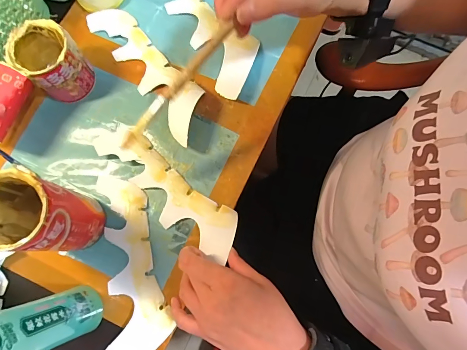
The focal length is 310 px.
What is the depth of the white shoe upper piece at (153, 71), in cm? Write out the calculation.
Opposite edges: (88, 14), (187, 141)
Real size ≈ 21.0 cm
Size in pixels = √((187 - 88)² + (141 - 14)²) = 161 px
Distance = focal length · real size / size in pixels = 310 · 21.0 / 161 = 40.4 cm
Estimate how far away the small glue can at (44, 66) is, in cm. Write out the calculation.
Opposite edges: (15, 29), (91, 91)
Real size ≈ 11.7 cm
Size in pixels = √((91 - 15)² + (91 - 29)²) = 98 px
Distance = focal length · real size / size in pixels = 310 · 11.7 / 98 = 37.0 cm
